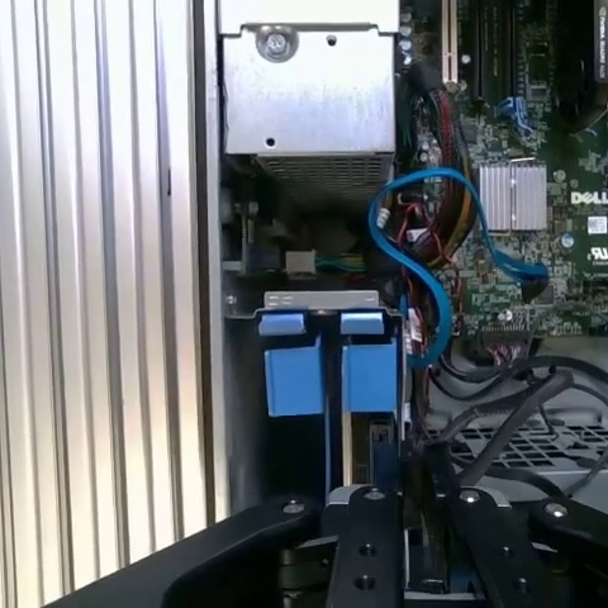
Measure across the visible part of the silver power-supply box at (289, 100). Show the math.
True span ~ 6.2 cm
Endpoints: (224, 100), (394, 100)
Span in pixels = 394 - 224 = 170 px
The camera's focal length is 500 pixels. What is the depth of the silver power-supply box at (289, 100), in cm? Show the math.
Depth = focal length * true span / span in pixels = 500 * 6.2 / 170 = 18.2 cm
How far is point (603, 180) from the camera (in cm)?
33.2
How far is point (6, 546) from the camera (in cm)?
34.2
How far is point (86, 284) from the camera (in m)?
0.340
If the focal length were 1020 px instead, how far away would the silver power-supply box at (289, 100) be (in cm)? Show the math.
Depth = focal length * true span / span in pixels = 1020 * 6.2 / 170 = 37.2 cm
